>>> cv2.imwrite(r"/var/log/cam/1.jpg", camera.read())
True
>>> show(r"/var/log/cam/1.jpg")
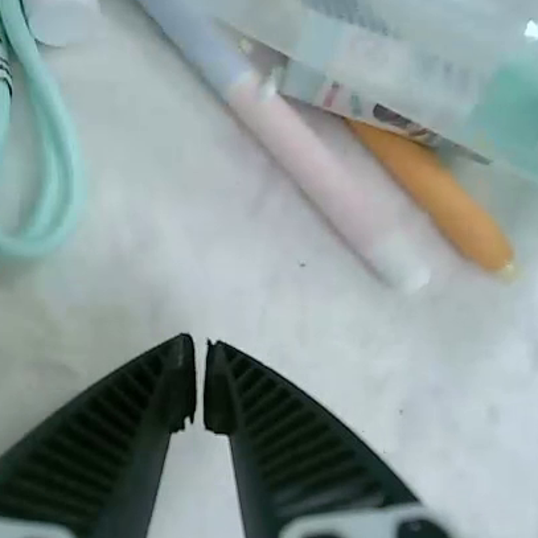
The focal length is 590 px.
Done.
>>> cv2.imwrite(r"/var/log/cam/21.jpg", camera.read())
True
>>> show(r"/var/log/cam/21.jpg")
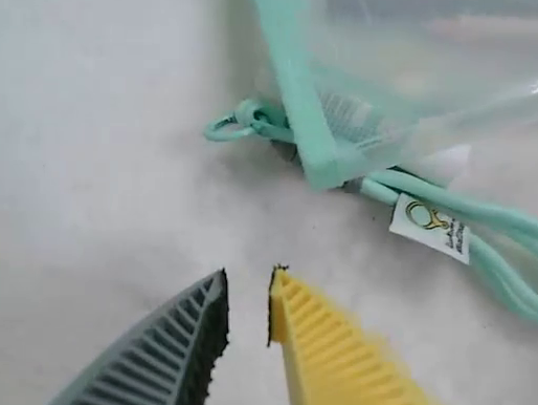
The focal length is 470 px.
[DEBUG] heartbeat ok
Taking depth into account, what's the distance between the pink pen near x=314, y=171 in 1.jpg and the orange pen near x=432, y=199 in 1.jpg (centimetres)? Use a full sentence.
The vector from the pink pen near x=314, y=171 in 1.jpg to the orange pen near x=432, y=199 in 1.jpg has a length of 3.3 centimeters.
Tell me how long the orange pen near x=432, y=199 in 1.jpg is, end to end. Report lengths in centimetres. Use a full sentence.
The estimate for the length of the orange pen near x=432, y=199 in 1.jpg is 5.3 centimeters.
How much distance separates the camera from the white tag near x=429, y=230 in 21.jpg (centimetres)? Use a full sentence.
The white tag near x=429, y=230 in 21.jpg lies at roughly 17.3 centimeters from the camera.
